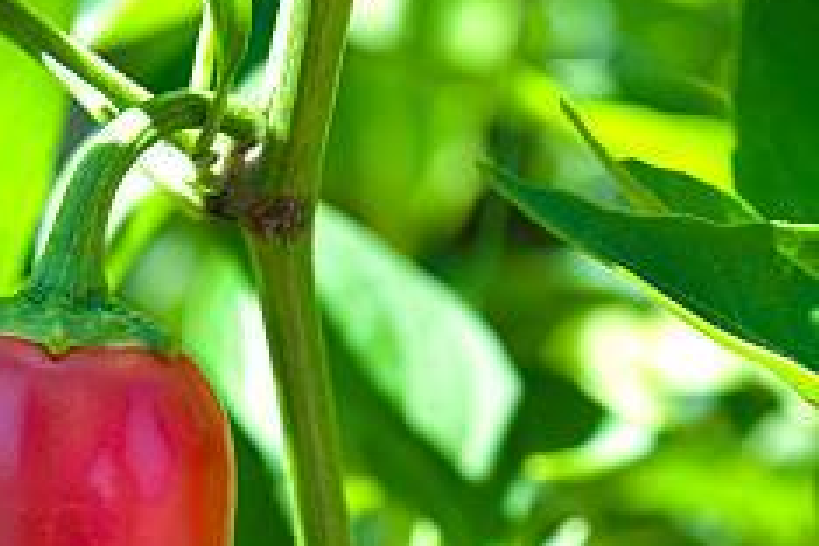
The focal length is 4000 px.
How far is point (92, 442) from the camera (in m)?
0.316
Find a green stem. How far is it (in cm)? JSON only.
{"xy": [309, 376], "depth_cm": 33.9}
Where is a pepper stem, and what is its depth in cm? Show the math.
Pixel: (85, 246)
Edge pixels: (40, 344), (162, 96)
Size in pixels = sqrt((162 - 40)**2 + (344 - 96)**2) = 276 px
Real size ~ 2.3 cm
Distance = focal length * real size / size in pixels = 4000 * 2.3 / 276 = 33.3 cm
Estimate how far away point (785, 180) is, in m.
0.366
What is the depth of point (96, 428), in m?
0.316
